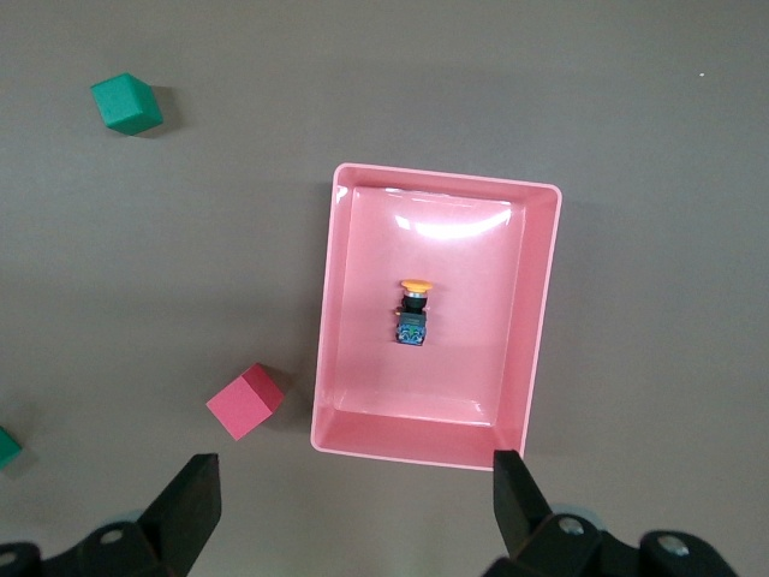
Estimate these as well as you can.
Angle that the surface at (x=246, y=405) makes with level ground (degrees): 2
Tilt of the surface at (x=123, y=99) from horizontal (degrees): 0
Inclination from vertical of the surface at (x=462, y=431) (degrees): 6
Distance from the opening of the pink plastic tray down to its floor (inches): 3.7
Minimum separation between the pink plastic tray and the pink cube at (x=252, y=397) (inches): 2.1
